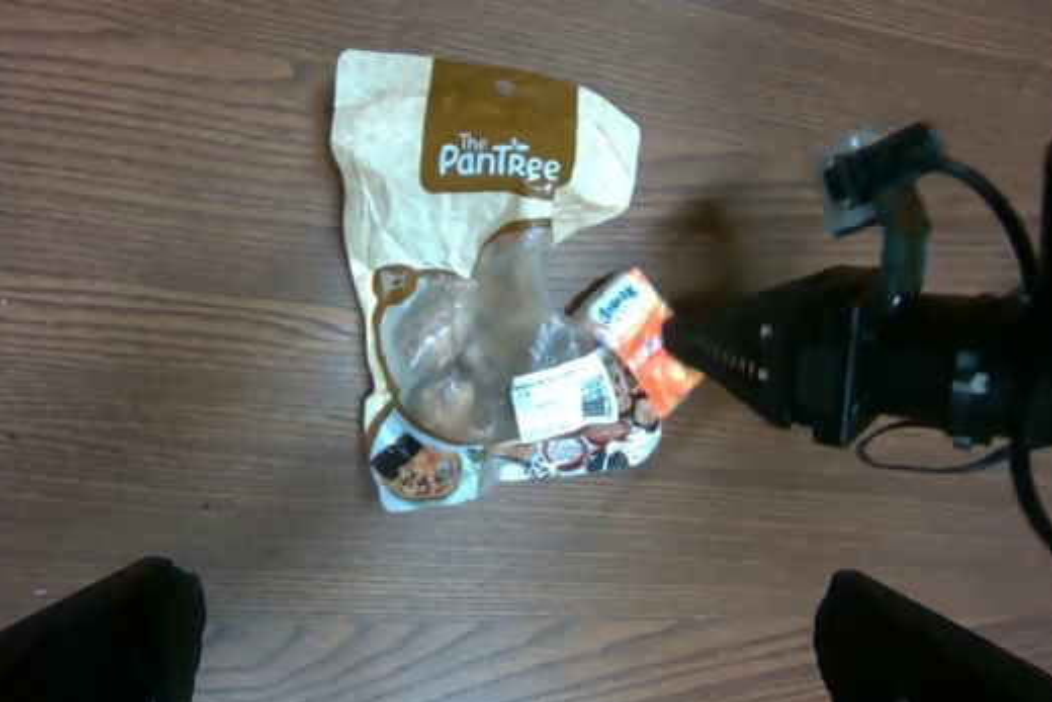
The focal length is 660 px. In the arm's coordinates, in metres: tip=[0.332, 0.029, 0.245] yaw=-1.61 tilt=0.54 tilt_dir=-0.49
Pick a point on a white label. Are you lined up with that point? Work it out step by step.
White label: at (565, 397)
Spot straight below the gripper: (377, 446)
Gap right in the picture ≈ 0.083 m
Gap up in the picture ≈ 0.024 m
Picture right, in the arm's axes = (cos(yaw), sin(yaw)) = (cos(-1.61), sin(-1.61)) = (-0.039, -0.999)
Picture up, in the arm's axes = (-sin(yaw), cos(yaw)) = (0.999, -0.039)
Move = gap right * picture right + gap up * picture up = 0.083 * (-0.039, -0.999) + 0.024 * (0.999, -0.039) = (0.021, -0.084) m
New position = tip + move = (0.332, 0.029) + (0.021, -0.084) = (0.353, -0.055) m
Distance to move = sqrt(0.021^2 + (-0.084)^2) = 0.087 m
Lined up (within 0.02 m)? 0.087 >= 0.02, so no
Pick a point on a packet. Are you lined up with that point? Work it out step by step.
Packet: at (484, 152)
Spot straight below the gripper: (377, 446)
Gap right in the picture ≈ 0.040 m
Gap up in the picture ≈ 0.132 m
Picture right, in the arm's axes = (cos(yaw), sin(yaw)) = (cos(-1.61), sin(-1.61)) = (-0.039, -0.999)
Picture up, in the arm's axes = (-sin(yaw), cos(yaw)) = (0.999, -0.039)
Move = gap right * picture right + gap up * picture up = 0.040 * (-0.039, -0.999) + 0.132 * (0.999, -0.039) = (0.130, -0.045) m
New position = tip + move = (0.332, 0.029) + (0.130, -0.045) = (0.462, -0.016) m
Distance to move = sqrt(0.130^2 + (-0.045)^2) = 0.138 m
Lined up (within 0.02 m)? 0.138 >= 0.02, so no
